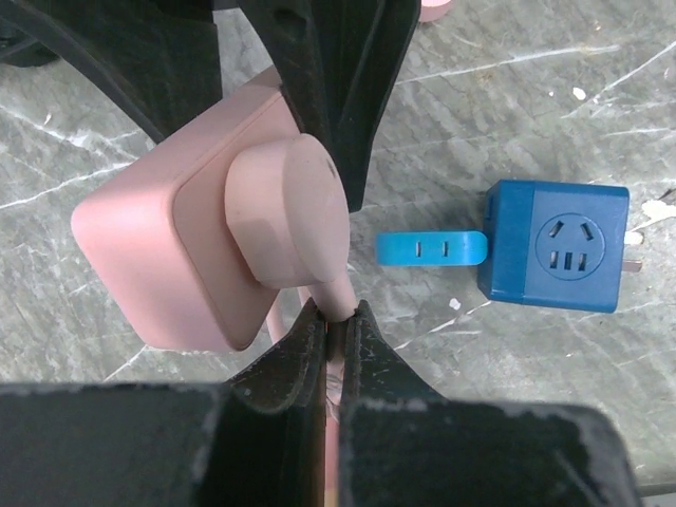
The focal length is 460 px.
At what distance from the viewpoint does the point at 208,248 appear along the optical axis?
3.87 inches

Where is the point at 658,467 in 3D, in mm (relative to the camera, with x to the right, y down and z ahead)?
(187, 125, 252)

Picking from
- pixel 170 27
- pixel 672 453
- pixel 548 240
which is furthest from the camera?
pixel 672 453

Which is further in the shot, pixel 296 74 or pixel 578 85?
pixel 578 85

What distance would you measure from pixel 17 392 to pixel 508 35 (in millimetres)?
295

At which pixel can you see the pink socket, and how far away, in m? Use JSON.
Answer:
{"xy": [160, 265], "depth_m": 0.094}

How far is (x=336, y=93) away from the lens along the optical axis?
0.139 metres

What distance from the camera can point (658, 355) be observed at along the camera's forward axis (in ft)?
0.821

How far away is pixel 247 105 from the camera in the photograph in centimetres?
12.5

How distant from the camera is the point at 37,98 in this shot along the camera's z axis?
13.36 inches

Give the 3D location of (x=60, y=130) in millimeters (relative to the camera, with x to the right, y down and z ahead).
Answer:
(-198, -88, 336)

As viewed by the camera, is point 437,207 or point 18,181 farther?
point 18,181

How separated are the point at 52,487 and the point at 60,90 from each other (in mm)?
375

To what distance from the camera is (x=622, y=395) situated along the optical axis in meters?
0.255

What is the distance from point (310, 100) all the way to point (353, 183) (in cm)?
4.1

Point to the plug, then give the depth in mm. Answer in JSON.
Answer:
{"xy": [287, 211], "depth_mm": 98}

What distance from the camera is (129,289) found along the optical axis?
99mm

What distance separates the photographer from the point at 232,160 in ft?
0.352

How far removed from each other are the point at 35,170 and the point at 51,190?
20 millimetres
